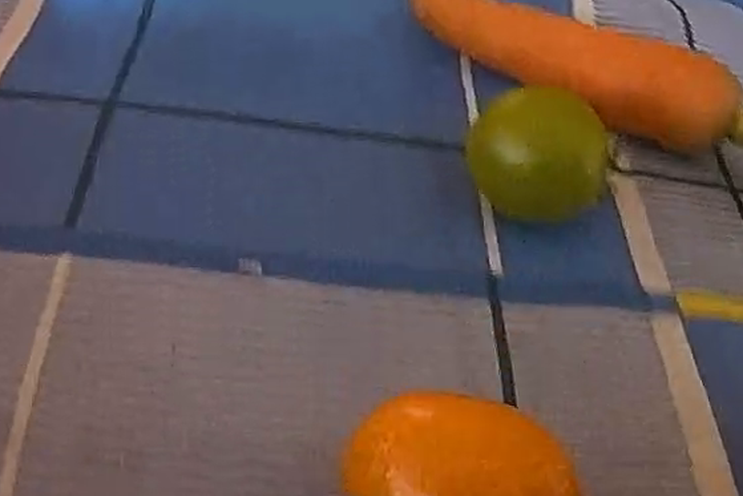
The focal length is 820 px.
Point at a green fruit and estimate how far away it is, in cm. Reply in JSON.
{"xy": [540, 145], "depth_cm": 18.4}
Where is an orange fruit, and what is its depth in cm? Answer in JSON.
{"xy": [465, 487], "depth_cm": 11.6}
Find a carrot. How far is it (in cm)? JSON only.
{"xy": [658, 91], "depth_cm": 21.7}
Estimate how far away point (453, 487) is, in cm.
11.6
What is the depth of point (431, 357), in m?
0.17
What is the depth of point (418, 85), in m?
0.22
